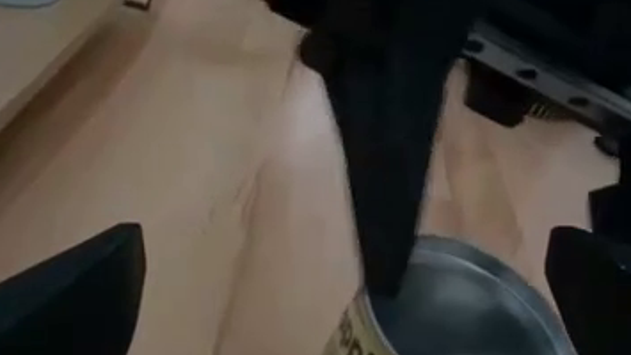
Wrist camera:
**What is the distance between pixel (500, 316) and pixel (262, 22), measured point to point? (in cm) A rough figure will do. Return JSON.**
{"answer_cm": 44}

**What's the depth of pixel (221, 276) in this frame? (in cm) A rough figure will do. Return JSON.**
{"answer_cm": 29}

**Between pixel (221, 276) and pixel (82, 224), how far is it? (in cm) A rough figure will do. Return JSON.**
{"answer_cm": 7}

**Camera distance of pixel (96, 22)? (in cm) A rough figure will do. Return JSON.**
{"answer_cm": 37}

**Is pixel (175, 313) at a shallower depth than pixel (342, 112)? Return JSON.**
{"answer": false}

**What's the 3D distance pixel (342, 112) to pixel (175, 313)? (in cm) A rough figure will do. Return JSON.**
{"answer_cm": 14}

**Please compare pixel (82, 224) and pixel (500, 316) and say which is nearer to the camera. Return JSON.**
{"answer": "pixel (500, 316)"}

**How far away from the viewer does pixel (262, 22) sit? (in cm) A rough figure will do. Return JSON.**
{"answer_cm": 56}

